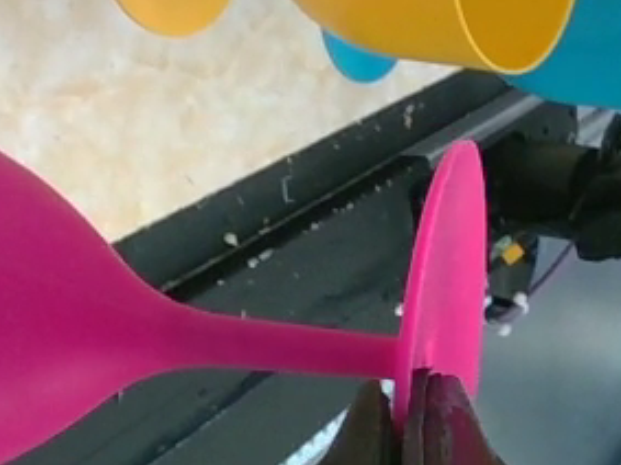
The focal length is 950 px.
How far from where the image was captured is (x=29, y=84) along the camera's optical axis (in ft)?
1.207

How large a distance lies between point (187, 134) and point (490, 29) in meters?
0.159

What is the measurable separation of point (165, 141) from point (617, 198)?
26.4cm

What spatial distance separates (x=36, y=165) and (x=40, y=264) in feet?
0.716

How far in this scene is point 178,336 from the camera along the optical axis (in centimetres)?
16.7

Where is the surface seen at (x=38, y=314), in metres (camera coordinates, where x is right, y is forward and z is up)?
(-0.045, 0.165, -0.014)

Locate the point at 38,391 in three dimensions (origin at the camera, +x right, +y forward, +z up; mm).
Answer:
(-46, 166, -27)

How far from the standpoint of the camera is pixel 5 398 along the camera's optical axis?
0.164 meters

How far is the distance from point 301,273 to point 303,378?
0.058m

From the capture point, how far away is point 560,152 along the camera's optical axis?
589 millimetres

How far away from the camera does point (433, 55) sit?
305mm

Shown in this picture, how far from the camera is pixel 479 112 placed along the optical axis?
616 mm

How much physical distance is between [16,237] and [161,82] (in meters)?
0.255

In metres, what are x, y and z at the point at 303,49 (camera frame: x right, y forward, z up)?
(-0.002, 0.476, 0.090)

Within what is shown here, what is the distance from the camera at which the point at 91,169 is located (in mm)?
394

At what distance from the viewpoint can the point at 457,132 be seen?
1.939 feet

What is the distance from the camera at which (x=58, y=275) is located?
16.8cm

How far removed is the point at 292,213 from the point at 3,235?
1.118 feet
